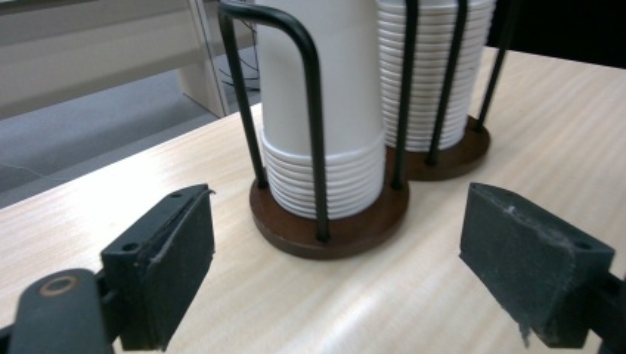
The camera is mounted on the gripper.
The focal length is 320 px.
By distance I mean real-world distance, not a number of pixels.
**how far between the point at (x=234, y=316) and the point at (x=278, y=235)**
4.8 centimeters

**how far between the point at (x=453, y=304) and the point at (x=191, y=123)**
175.7 centimeters

**how far between the point at (x=386, y=275) and the point at (x=440, y=233)**
4.6 centimeters

**is the point at (x=278, y=235) closer than 10 centimeters to the camera**
no

**Tell me how far into the scene the point at (x=440, y=233) sits, measured from the camera.**
19.2 centimeters

**Camera distance of the point at (x=453, y=304)?**
15.6 centimeters

**Give me the range from the camera to the point at (x=234, y=316).**
15.9 centimeters

**Is the point at (x=191, y=123) set back farther from the camera than the point at (x=284, y=219)?**
yes

